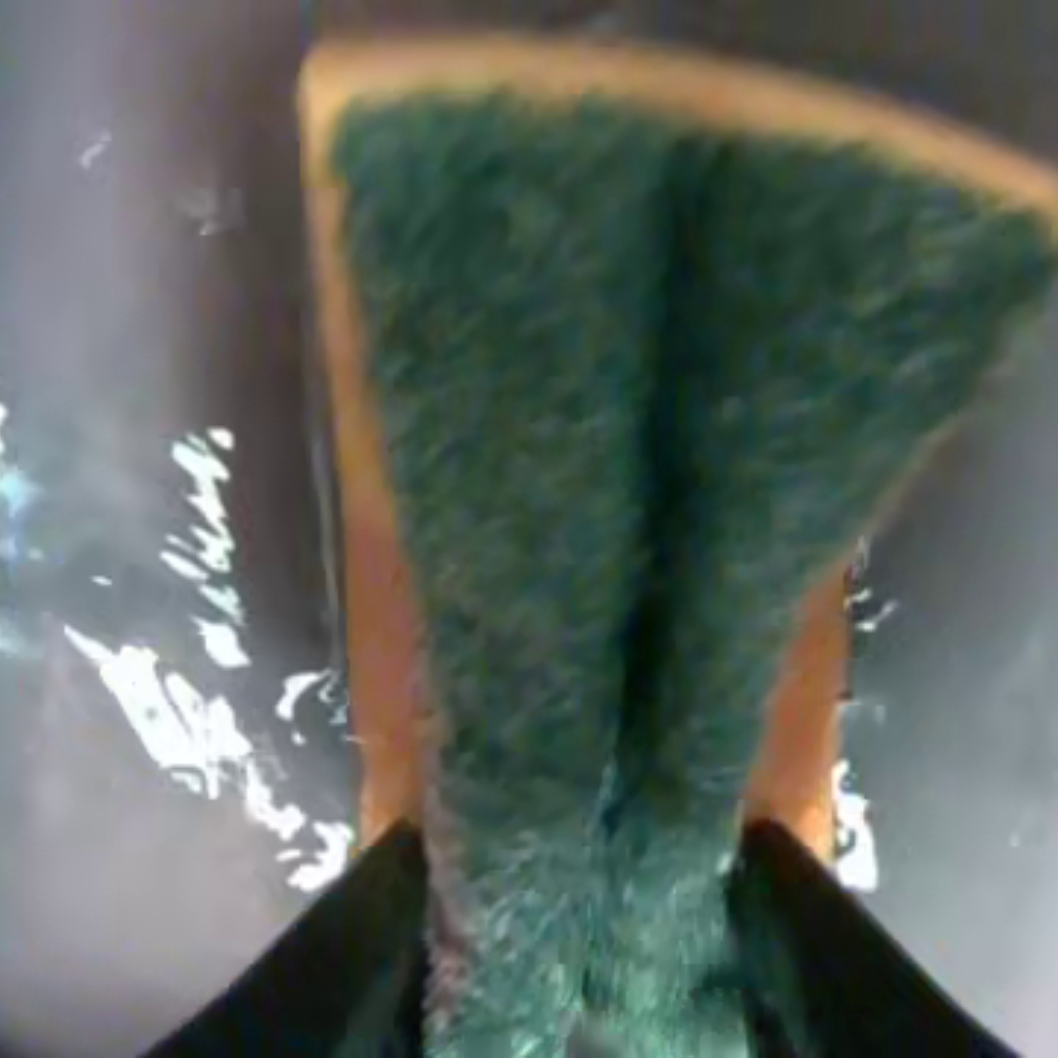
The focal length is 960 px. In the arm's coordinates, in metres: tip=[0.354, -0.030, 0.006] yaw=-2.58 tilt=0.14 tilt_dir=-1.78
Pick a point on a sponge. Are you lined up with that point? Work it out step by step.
Sponge: pixel (683, 265)
Spot straight below the gripper: (582, 868)
Gap right in the picture ≈ 0.009 m
Gap up in the picture ≈ 0.057 m
Picture right, in the arm's axes = (cos(yaw), sin(yaw)) = (cos(-2.58), sin(-2.58)) = (-0.846, -0.533)
Picture up, in the arm's axes = (-sin(yaw), cos(yaw)) = (0.533, -0.846)
Move = gap right × picture right + gap up × picture up = 0.009 × (-0.846, -0.533) + 0.057 × (0.533, -0.846) = (0.023, -0.053) m
Goal = tip + move = (0.354, -0.030) + (0.023, -0.053) = (0.377, -0.083) m
Length of the move = √(0.023² + (-0.053)²) = 0.058 m
Lined up (within 0.02 m)? 0.058 ≥ 0.02, so no
